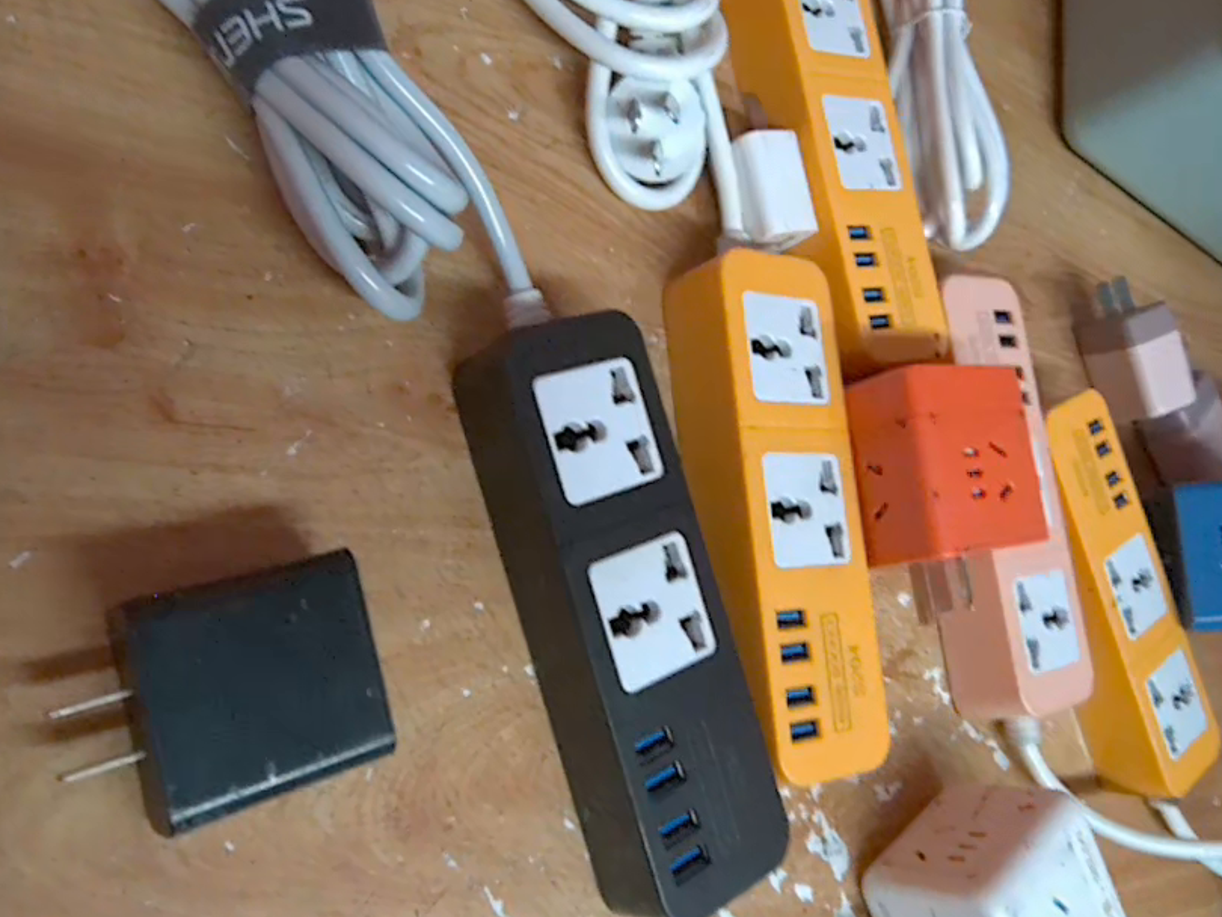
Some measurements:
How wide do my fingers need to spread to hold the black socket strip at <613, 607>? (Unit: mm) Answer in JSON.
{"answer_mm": 54}
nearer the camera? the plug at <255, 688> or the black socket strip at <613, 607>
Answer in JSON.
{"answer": "plug"}
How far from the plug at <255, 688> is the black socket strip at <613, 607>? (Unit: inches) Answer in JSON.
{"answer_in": 3.6}
